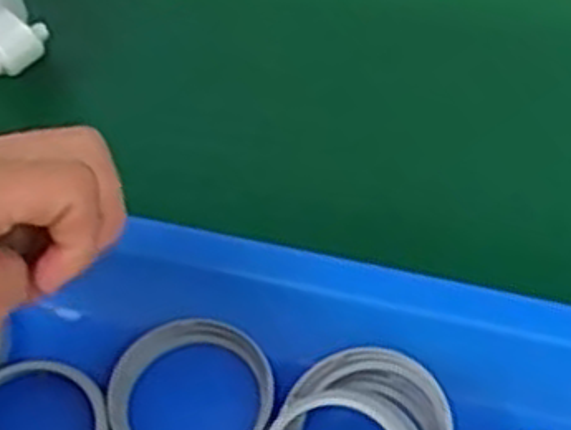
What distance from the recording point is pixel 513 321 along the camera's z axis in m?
0.390

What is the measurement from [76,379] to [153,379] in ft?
0.093

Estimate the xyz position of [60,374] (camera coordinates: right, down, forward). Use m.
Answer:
(-0.082, 0.058, 0.418)

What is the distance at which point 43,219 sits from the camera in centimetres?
32.9

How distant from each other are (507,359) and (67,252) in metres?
0.157

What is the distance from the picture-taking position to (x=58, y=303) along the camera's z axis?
0.432m

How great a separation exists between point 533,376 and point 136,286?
0.146 metres

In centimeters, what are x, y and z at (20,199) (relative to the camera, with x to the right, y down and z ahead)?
(-7.4, -0.4, 32.2)

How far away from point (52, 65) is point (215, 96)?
0.372 meters

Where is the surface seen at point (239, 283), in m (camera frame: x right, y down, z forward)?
(-0.017, 0.025, 0.409)

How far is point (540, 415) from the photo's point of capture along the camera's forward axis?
40.3 centimetres

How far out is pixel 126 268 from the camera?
41.8 centimetres

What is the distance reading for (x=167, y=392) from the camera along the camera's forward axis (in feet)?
1.391

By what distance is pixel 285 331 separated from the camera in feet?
1.366

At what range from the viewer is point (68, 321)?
43.8 cm

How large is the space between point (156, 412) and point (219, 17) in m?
0.425

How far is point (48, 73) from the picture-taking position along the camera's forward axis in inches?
21.48
